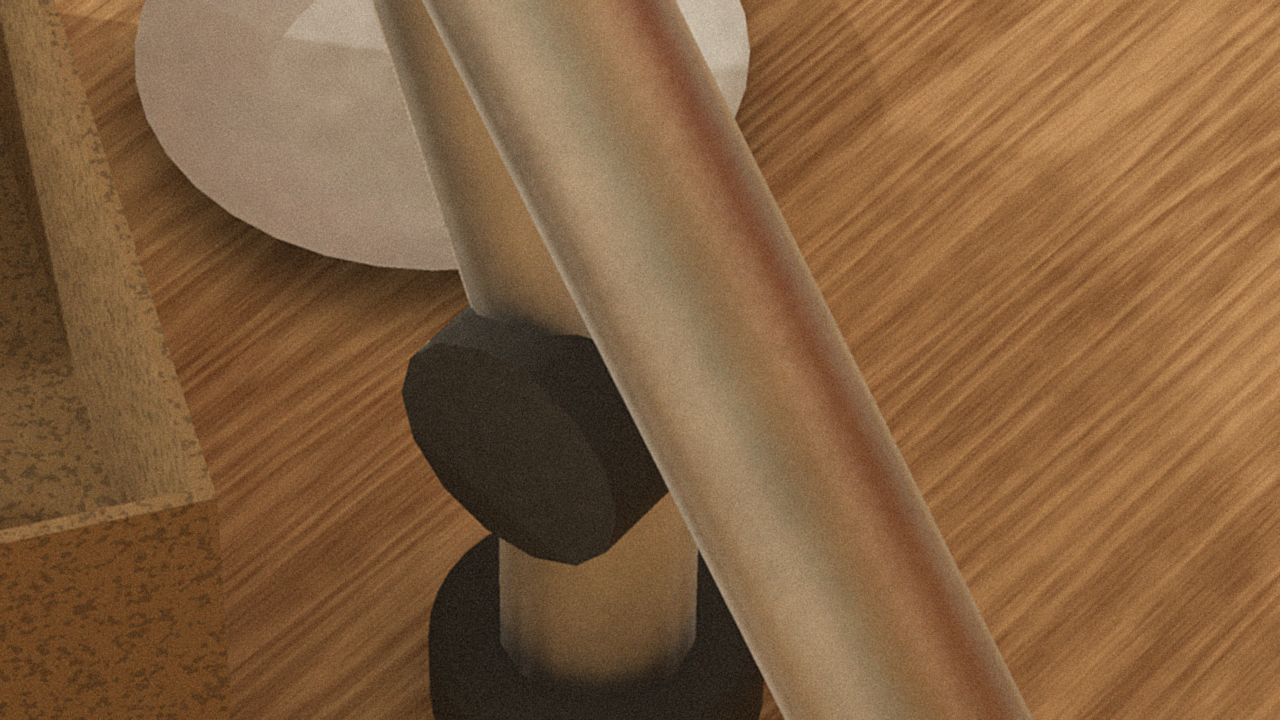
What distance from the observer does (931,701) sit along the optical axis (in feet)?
5.019

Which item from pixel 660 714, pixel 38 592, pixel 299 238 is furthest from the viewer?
pixel 299 238

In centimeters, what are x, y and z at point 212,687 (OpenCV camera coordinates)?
(-12.8, 9.8, 165.8)

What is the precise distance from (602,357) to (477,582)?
0.746 ft

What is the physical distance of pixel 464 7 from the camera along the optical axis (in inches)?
59.31

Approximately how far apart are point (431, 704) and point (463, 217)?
223 millimetres

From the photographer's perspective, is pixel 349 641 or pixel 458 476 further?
pixel 349 641

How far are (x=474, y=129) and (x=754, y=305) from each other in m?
0.108

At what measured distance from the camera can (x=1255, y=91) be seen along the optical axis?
1957 mm

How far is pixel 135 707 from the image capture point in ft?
5.429

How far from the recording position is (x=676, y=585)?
1698 millimetres

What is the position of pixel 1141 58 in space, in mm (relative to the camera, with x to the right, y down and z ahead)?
(178, -107, 1968)

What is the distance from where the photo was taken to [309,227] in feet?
6.176

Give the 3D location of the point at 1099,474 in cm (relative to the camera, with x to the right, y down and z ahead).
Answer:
(15.2, 3.8, 183.4)

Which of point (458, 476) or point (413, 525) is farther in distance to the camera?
point (413, 525)

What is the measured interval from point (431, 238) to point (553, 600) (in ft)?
0.757

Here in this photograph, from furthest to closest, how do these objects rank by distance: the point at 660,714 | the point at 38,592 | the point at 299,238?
the point at 299,238
the point at 660,714
the point at 38,592

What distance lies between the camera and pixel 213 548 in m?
1.613

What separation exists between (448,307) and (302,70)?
0.123m

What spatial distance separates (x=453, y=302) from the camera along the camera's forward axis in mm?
1883

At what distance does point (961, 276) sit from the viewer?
1894mm

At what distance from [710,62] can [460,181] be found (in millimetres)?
367

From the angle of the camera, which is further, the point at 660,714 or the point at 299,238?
the point at 299,238
